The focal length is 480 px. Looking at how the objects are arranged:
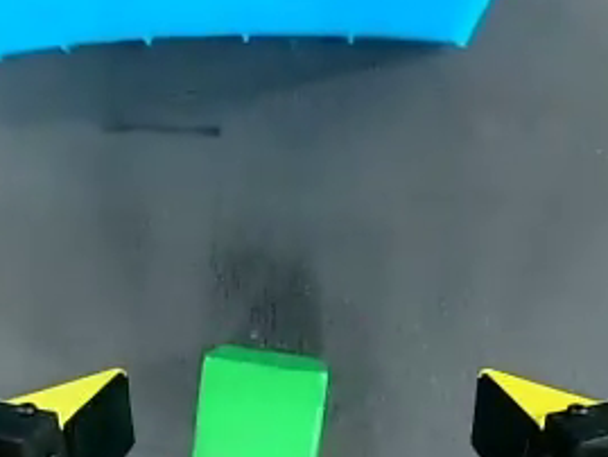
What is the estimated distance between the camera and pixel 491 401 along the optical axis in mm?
98

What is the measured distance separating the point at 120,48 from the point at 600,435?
6.65 inches

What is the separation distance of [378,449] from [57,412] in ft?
0.277

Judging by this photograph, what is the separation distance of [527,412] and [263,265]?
0.258 feet

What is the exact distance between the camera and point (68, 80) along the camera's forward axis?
0.474 feet

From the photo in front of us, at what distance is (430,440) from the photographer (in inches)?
4.79

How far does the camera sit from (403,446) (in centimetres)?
12.2

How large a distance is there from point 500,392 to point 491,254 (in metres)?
0.046

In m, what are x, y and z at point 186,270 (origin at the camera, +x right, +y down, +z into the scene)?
(-0.033, 0.012, 0.133)

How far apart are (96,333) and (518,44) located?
16.3cm

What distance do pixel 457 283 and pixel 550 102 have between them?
0.222 ft

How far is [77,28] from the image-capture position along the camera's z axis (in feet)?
0.447

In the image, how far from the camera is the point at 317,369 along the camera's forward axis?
0.342 feet

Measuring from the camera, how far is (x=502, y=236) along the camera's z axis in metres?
0.130

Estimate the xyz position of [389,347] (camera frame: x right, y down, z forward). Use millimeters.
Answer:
(23, 33, 127)

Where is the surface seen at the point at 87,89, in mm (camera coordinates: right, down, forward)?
(-73, -46, 144)

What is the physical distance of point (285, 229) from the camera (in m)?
0.133

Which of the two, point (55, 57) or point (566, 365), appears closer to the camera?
point (566, 365)

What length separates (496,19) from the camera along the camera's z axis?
0.467 feet
